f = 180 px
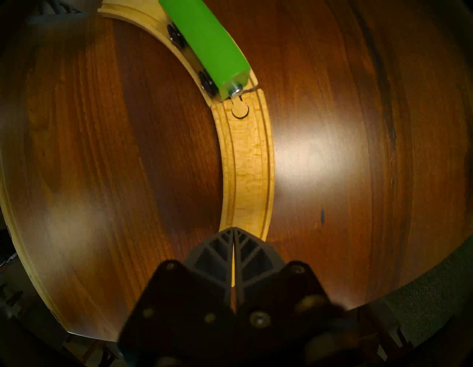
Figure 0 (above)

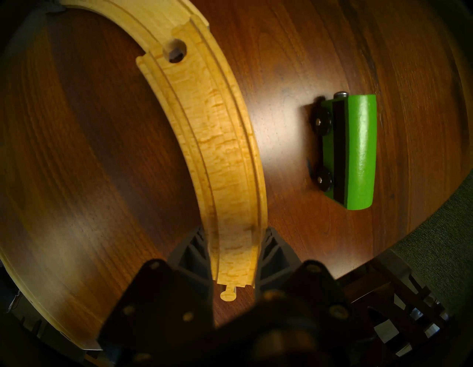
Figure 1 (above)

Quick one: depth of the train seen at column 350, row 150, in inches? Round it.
4 in.
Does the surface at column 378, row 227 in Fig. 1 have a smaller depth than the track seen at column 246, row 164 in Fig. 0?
Nope.
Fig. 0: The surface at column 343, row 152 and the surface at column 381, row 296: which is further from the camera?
The surface at column 381, row 296.
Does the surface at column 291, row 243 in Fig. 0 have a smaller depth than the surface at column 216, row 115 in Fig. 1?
Nope.
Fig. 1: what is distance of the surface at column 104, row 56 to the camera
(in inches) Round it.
4 in.
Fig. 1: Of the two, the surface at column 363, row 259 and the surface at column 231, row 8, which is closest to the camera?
The surface at column 231, row 8.
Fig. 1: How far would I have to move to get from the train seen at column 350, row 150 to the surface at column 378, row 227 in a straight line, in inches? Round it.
5 in.
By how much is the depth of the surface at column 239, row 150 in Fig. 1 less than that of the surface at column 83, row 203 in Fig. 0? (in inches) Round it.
2 in.
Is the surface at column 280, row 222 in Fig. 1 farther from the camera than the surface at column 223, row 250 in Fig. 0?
Yep.
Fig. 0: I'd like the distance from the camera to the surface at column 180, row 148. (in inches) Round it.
6 in.
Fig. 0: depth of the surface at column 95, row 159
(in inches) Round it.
6 in.
